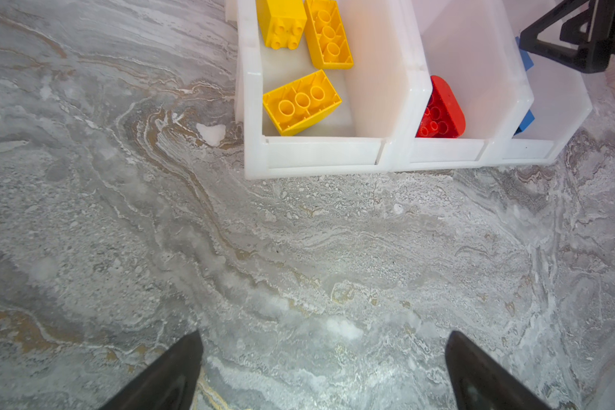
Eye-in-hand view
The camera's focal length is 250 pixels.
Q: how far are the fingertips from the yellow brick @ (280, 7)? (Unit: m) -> 0.230 m
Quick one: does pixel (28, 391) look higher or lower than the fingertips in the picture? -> lower
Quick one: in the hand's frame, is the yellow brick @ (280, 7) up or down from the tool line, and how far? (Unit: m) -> up by 0.127 m
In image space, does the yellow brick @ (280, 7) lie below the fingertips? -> no
